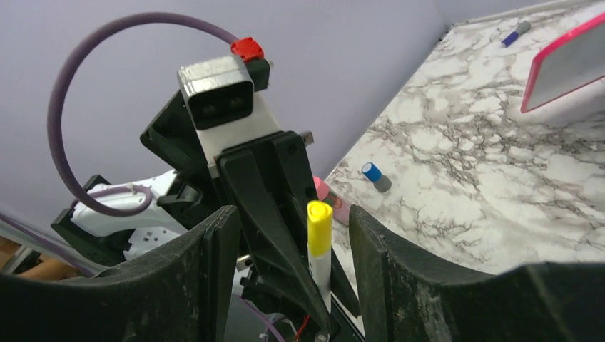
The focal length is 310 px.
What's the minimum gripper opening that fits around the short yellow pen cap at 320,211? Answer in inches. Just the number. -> 0.4
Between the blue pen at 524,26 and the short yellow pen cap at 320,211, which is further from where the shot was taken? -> blue pen
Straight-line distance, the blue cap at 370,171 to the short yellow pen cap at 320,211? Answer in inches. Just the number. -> 18.3
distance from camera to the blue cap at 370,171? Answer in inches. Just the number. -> 23.4
